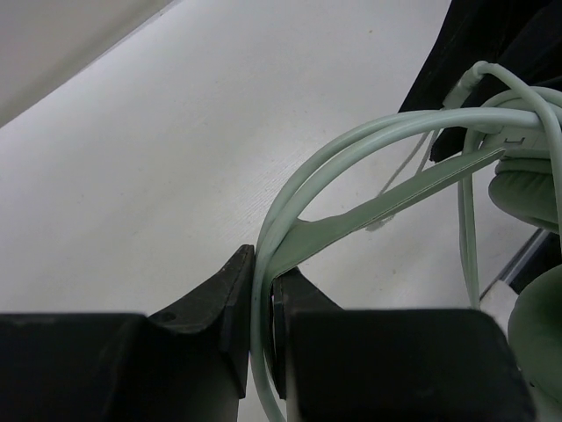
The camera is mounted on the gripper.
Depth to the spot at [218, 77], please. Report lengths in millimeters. 571
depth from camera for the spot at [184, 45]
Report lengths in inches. 22.9
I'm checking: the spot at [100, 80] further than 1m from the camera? no
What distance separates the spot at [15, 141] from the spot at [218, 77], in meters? 0.329
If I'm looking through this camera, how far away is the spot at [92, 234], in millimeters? 502
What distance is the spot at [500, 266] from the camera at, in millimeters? 528
